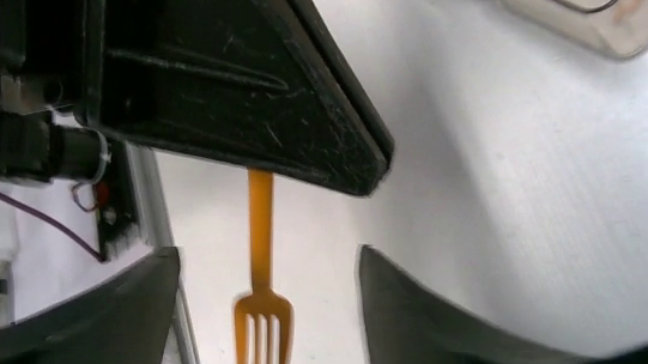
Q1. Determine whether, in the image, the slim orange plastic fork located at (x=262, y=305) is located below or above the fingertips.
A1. below

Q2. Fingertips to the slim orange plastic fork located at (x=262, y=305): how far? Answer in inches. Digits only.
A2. 0.6

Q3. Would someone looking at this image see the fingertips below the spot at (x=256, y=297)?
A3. no

